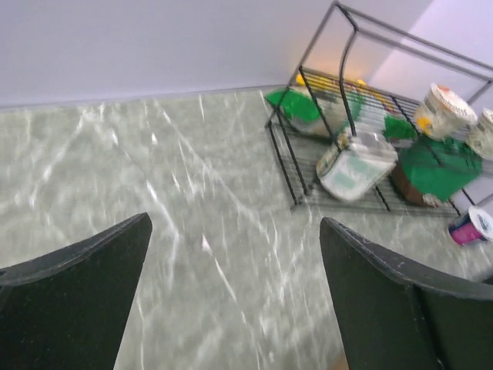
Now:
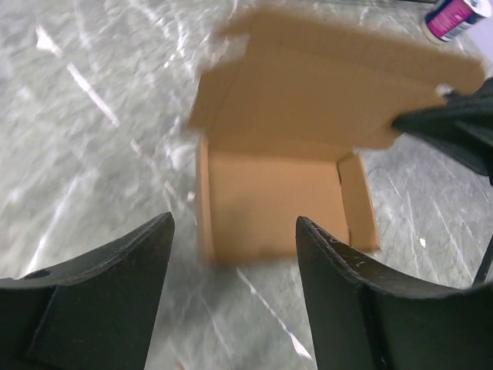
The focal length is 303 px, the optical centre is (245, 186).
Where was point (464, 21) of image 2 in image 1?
[477, 238]
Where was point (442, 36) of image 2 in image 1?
[462, 243]
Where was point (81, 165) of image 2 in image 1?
[214, 324]
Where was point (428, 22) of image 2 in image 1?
[451, 231]
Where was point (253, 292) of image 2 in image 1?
out of view
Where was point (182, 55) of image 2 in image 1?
[275, 254]
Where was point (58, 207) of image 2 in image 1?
[199, 350]
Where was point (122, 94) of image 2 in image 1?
[240, 279]
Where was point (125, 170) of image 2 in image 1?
[236, 331]
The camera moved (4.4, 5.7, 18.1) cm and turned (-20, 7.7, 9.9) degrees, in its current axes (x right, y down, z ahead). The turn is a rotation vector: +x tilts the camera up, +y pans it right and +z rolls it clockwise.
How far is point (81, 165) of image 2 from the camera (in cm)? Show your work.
Same point in image 1: (214, 324)
Lens distortion: small
Without the rotation = (214, 324) rotated by (20, -7.7, -9.9) degrees = (191, 218)
Disparity in x = 191 - 81 = 110 px
Pixels from centre = 191 - 245 = -54 px
Depth = (focal length × move right - pixels from centre × move ahead) / disparity = (303 × 4.4 - (-54) × 18.1) / 110 = (1333.2 - (-977.4)) / 110 = 2310.6 / 110 = 21.0 cm
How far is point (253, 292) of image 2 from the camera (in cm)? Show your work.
Same point in image 1: out of view, so can't triangulate
Depth by eye ≈ 22.4 cm
